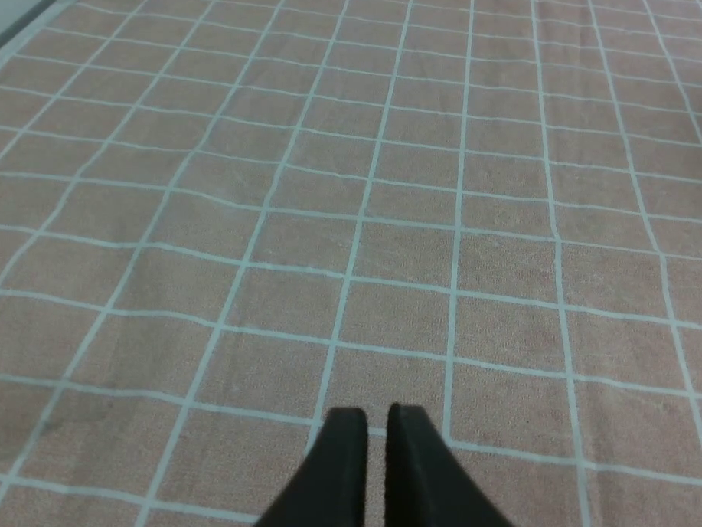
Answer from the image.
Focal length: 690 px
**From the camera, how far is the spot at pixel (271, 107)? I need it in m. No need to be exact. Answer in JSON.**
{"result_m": 0.42}

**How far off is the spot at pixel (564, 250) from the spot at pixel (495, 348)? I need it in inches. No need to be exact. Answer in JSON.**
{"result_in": 3}

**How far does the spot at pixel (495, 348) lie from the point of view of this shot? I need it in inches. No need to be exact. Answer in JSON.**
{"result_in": 12}

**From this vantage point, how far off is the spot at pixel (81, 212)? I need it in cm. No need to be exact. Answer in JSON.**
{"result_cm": 34}

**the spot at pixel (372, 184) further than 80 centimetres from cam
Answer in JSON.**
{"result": false}

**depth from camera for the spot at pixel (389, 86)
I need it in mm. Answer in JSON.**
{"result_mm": 448}

